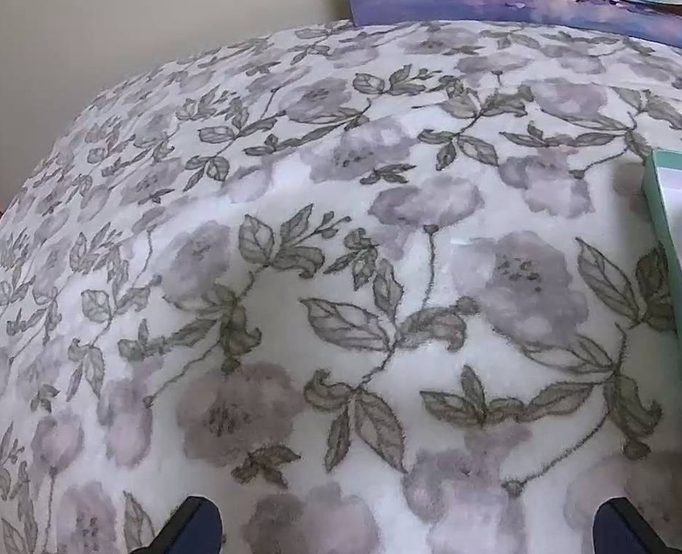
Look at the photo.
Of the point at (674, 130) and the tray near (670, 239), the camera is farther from the point at (674, 130).
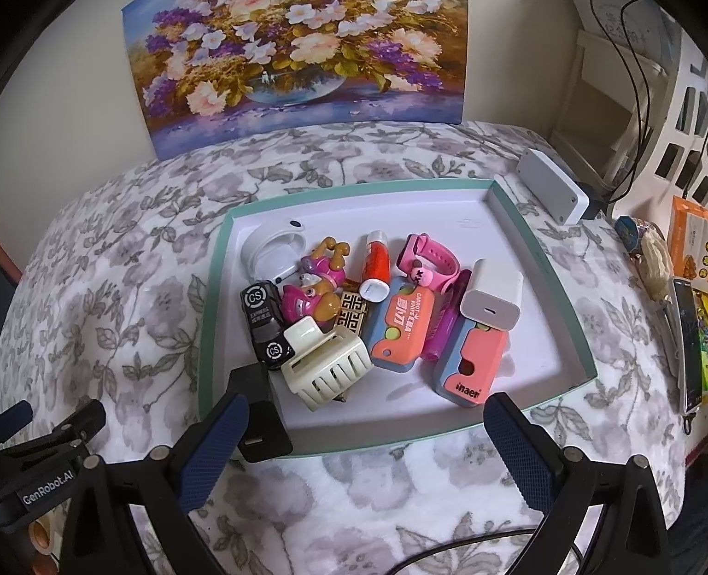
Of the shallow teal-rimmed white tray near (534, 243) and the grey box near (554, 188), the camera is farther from the grey box.
